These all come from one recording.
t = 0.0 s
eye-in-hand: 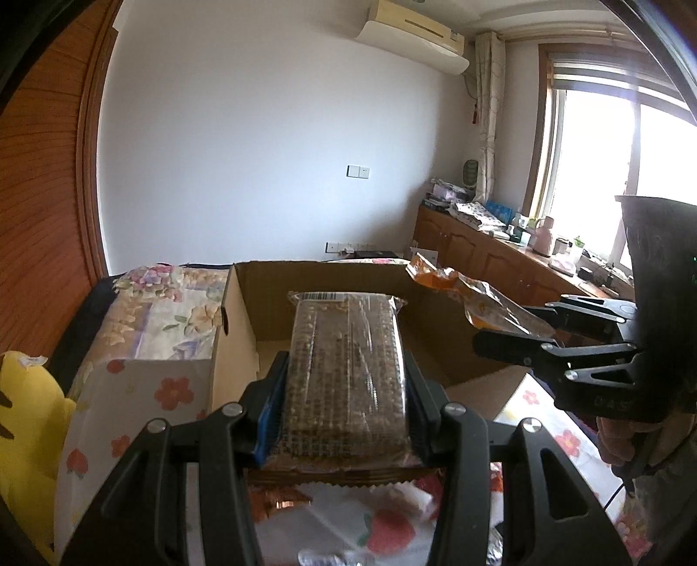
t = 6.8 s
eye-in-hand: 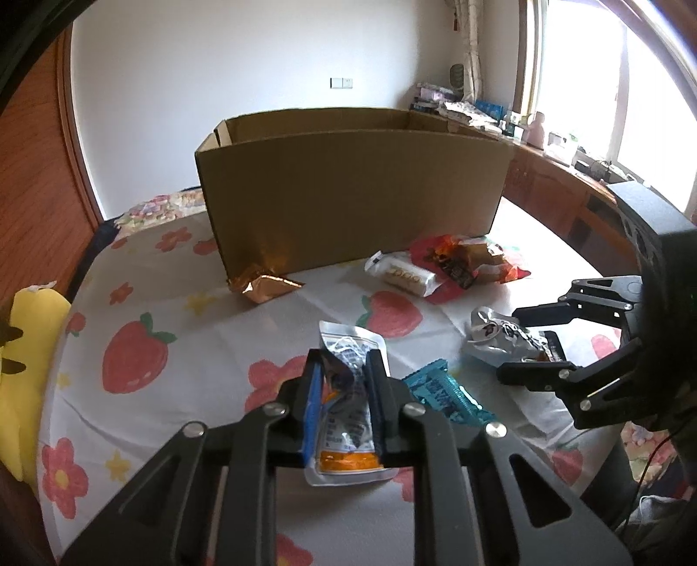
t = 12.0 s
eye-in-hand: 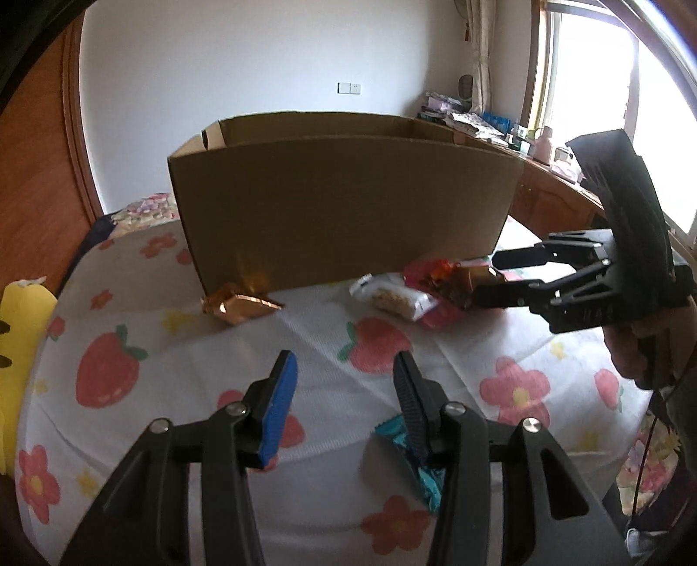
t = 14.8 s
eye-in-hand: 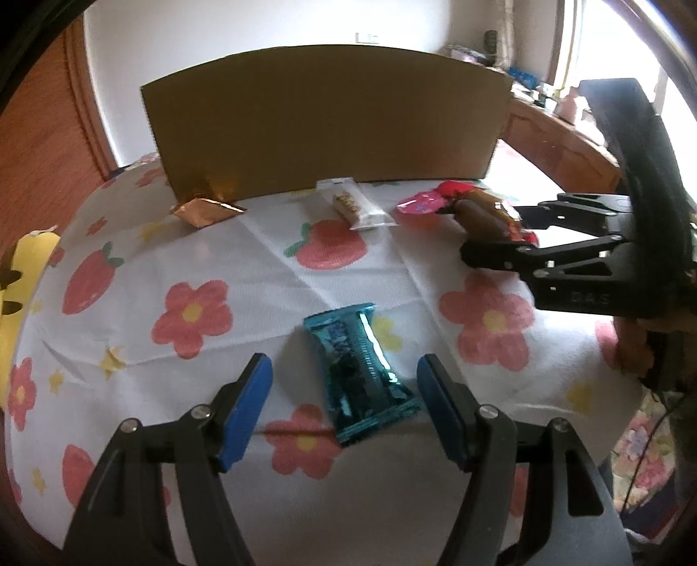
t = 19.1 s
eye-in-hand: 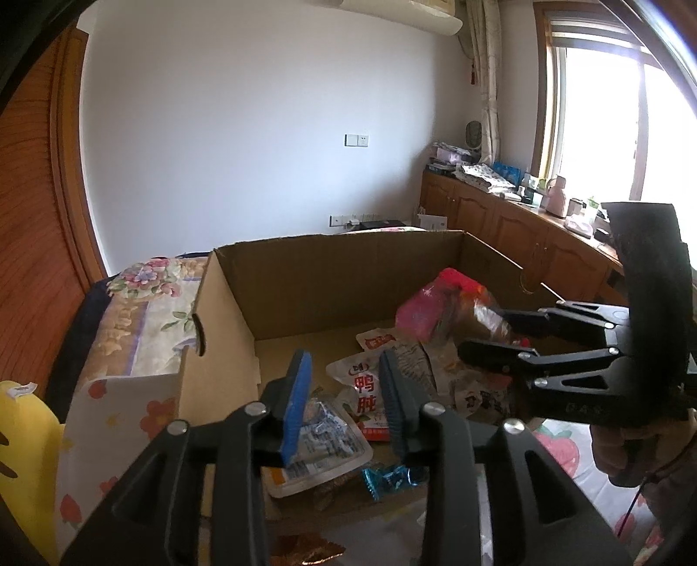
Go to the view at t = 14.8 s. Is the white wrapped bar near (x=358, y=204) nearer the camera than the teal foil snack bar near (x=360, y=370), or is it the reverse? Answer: The teal foil snack bar, I think.
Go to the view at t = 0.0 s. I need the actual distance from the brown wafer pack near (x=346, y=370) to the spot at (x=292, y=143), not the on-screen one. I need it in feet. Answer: Roughly 5.9ft.
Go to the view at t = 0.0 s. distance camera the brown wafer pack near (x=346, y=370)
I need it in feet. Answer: 0.3ft, roughly.
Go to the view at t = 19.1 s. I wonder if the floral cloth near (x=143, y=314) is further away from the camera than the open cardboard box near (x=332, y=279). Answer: yes
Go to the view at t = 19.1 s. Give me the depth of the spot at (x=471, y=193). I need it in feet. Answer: I'd estimate 4.9ft.
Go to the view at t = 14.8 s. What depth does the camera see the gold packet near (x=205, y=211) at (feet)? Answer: Close to 0.6ft.
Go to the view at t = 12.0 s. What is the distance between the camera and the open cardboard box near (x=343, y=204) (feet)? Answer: I'd estimate 0.6ft.
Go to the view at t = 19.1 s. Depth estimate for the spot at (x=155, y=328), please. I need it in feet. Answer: Maybe 2.0ft.
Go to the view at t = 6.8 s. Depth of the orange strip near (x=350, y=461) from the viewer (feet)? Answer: 0.3ft or so.
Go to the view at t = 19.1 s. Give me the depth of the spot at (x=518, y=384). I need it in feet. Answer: 0.4ft from the camera.
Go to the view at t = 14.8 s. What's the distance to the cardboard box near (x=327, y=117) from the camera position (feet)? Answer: Somewhere near 0.5ft.
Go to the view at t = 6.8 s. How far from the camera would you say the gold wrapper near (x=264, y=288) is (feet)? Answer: I'd estimate 0.6ft.
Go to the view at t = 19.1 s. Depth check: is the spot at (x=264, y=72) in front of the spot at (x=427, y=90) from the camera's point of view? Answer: yes
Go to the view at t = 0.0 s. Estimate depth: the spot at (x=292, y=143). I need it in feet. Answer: Roughly 5.1ft from the viewpoint.
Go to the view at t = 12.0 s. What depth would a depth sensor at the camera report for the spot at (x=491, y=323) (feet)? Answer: It's 0.7ft away.
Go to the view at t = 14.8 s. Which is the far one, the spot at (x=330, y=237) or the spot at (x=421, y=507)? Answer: That's the spot at (x=330, y=237).
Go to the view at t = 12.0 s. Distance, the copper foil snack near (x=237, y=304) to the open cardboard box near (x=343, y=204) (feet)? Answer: approx 0.3ft
